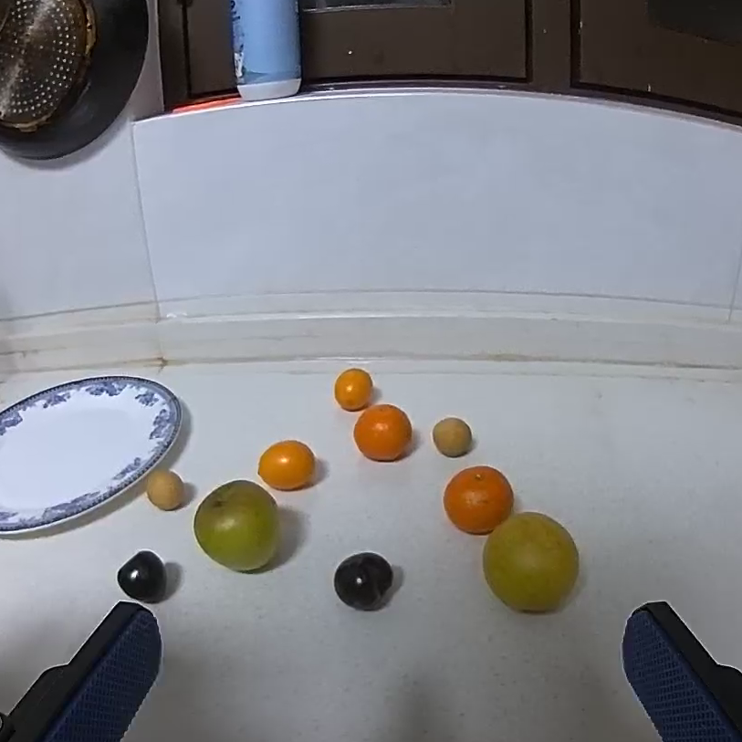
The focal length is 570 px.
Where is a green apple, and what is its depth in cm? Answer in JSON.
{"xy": [236, 526], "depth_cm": 28.5}
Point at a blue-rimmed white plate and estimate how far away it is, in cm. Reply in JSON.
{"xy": [161, 418], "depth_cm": 43.1}
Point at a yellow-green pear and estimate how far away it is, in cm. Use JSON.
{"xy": [531, 563], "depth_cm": 25.9}
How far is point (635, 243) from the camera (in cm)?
47.1
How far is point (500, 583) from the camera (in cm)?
26.8
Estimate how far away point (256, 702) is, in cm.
23.6
